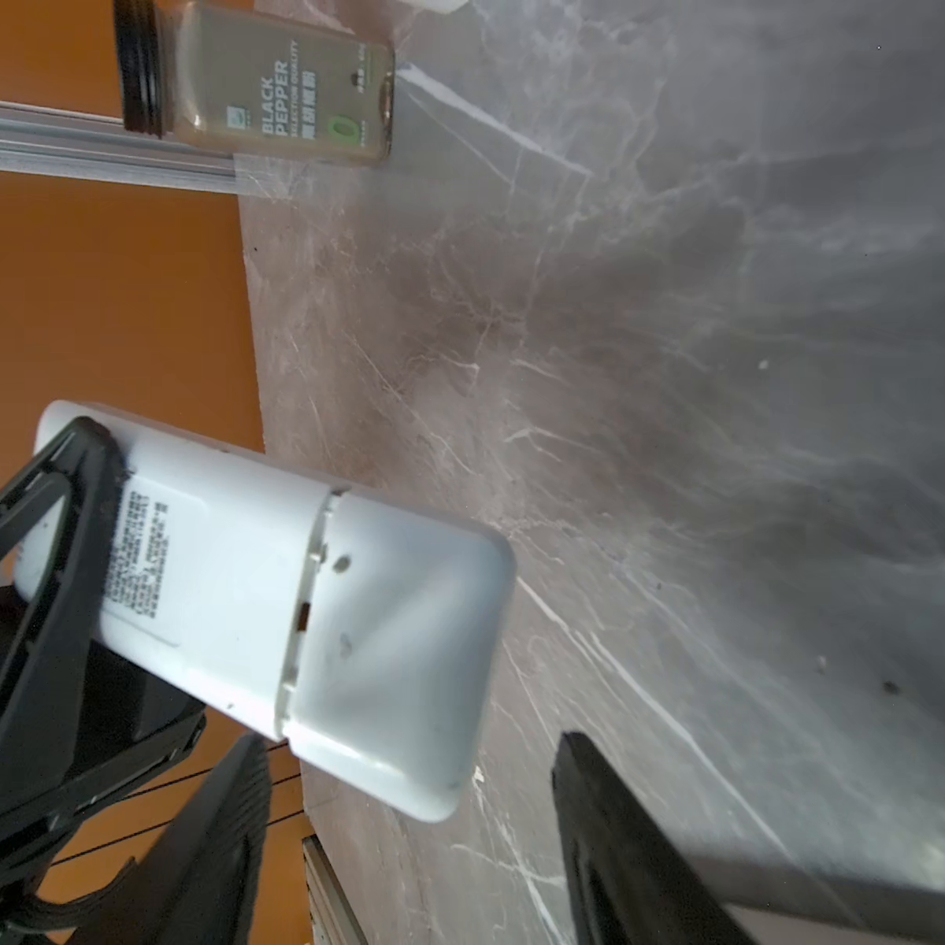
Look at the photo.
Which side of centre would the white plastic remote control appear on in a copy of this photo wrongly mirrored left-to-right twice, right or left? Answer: left
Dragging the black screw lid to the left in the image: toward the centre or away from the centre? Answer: away from the centre
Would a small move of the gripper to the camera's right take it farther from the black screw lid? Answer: yes
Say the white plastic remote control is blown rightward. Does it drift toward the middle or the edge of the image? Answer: the middle
